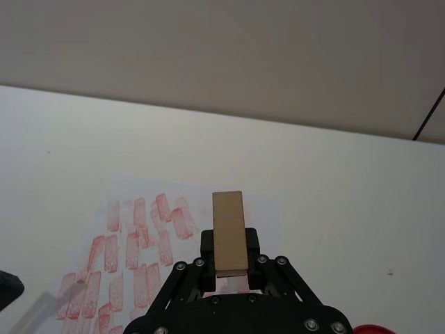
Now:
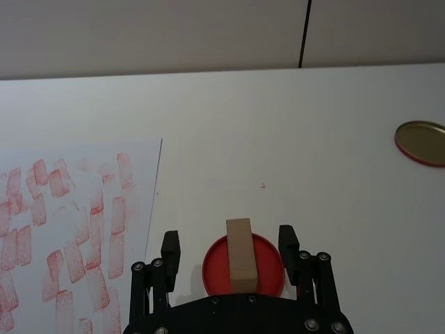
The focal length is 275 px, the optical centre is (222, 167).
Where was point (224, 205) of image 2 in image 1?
[350, 283]
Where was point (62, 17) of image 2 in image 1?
[198, 60]
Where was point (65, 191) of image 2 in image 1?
[188, 234]
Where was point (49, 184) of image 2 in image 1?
[173, 223]
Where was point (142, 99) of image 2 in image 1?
[257, 147]
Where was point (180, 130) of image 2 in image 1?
[297, 188]
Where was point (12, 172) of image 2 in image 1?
[137, 202]
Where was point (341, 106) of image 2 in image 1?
out of view
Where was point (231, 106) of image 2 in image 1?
[348, 172]
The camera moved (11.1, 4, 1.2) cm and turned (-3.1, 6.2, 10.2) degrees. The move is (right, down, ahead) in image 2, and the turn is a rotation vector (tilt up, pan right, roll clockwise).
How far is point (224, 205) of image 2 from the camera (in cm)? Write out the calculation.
Match in image 1: (350, 283)
Lens distortion: small
With the camera's turn undone = (350, 283) rotated by (3.1, -6.2, -10.2) degrees = (329, 241)
Disparity in x = 329 - 224 = 105 px
Pixels from centre = 329 - 222 = 107 px
Depth = (focal length · move right - pixels from centre · move ahead) / disparity = (275 · 11.1 - 107 · 1.2) / 105 = (3052.5 - 128.4) / 105 = 2924.1 / 105 = 27.8 cm
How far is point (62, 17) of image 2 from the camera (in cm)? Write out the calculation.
Match in image 1: (198, 60)
Lens distortion: small
With the camera's turn undone = (198, 60) rotated by (3.1, -6.2, -10.2) degrees = (146, 49)
Disparity in x = 146 - 62 = 84 px
Pixels from centre = 146 - 222 = -76 px
Depth = (focal length · move right - pixels from centre · move ahead) / disparity = (275 · 11.1 - (-76) · 1.2) / 84 = (3052.5 - (-91.2)) / 84 = 3143.7 / 84 = 37.4 cm
